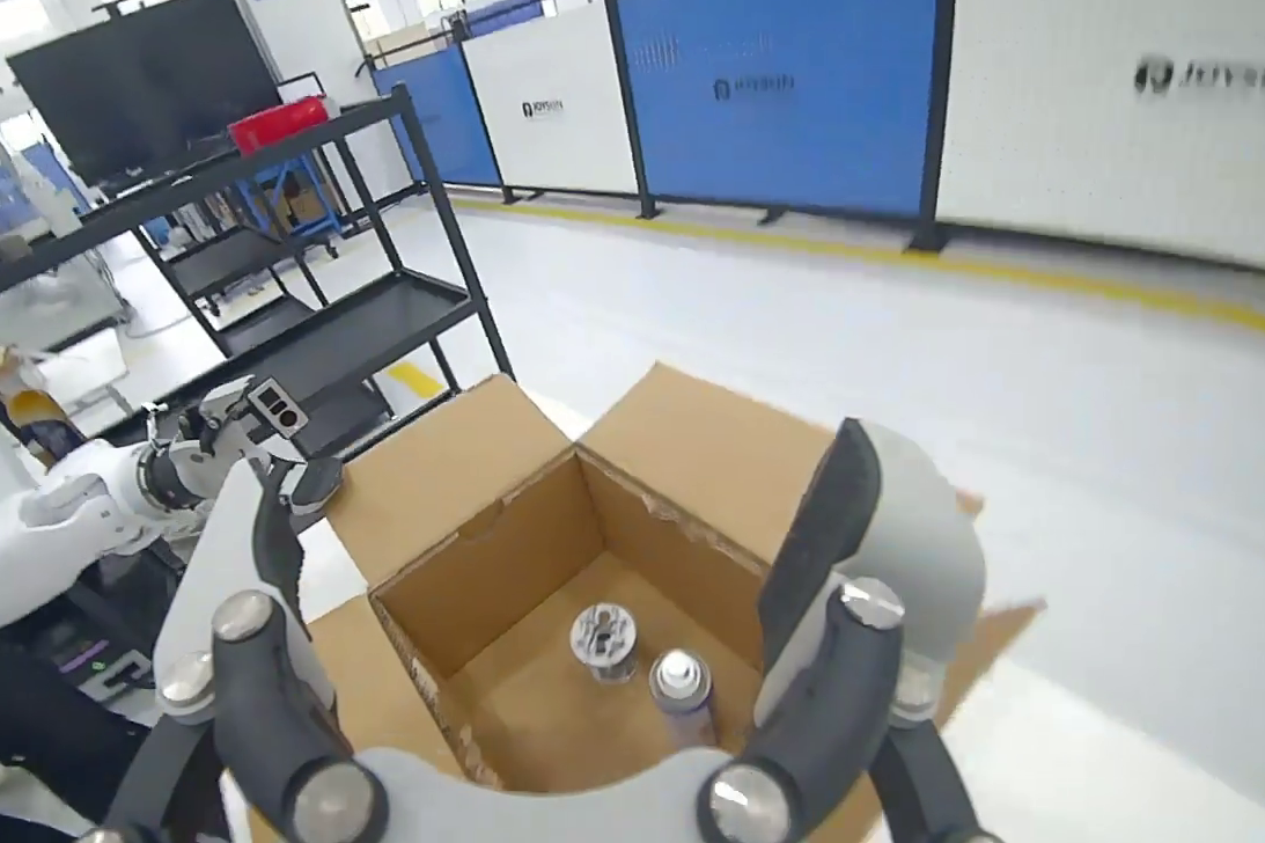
- true width of the small metal can at (x=603, y=637): 5 centimetres
- the box at (x=479, y=527) depth (from camera): 50 centimetres
- d(the box at (x=479, y=527), the small metal can at (x=603, y=637)): 14 centimetres
